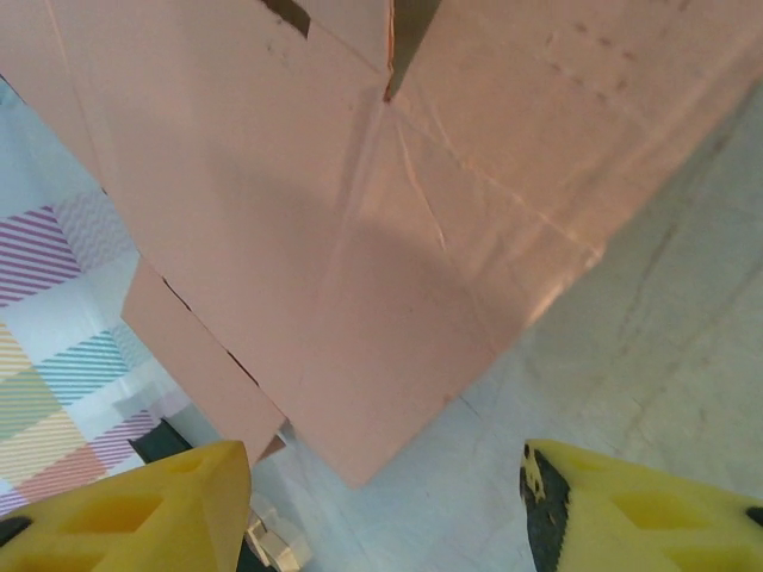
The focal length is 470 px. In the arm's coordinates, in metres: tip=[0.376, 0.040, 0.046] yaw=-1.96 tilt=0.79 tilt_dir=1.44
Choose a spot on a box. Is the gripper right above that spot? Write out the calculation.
Box: at (435, 187)
Where the gripper would land: (483, 370)
Gap right in the picture ≈ -0.008 m
Gap up in the picture ≈ 0.049 m
Picture right, in the arm's axes = (cos(yaw), sin(yaw)) = (cos(-1.96), sin(-1.96)) = (-0.379, -0.925)
Picture up, in the arm's axes = (-sin(yaw), cos(yaw)) = (0.925, -0.379)
Move = gap right · picture right + gap up · picture up = -0.008 · (-0.379, -0.925) + 0.049 · (0.925, -0.379) = (0.048, -0.011) m
Goal = tip + move = (0.376, 0.040) + (0.048, -0.011) = (0.424, 0.029) m
Distance to move = √(0.048² + (-0.011)²) = 0.049 m
Lined up (within 0.02 m)? 0.049 ≥ 0.02, so no
